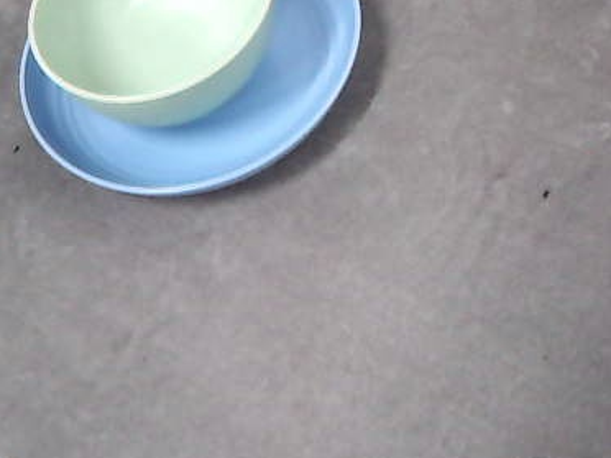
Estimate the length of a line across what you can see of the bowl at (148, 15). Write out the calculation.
True span ≈ 13.2 cm
Opposite edges: (28, 22), (266, 22)
Span in the image = 266 - 28 = 238 px
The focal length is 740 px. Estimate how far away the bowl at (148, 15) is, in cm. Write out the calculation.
Depth = focal length * true span / span in the image = 740 * 13.2 / 238 = 41.0 cm
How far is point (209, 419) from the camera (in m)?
0.357
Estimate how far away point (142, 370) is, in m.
0.374
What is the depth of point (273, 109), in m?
0.413
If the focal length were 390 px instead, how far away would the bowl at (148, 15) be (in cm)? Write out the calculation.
Depth = focal length * true span / span in the image = 390 * 13.2 / 238 = 21.6 cm
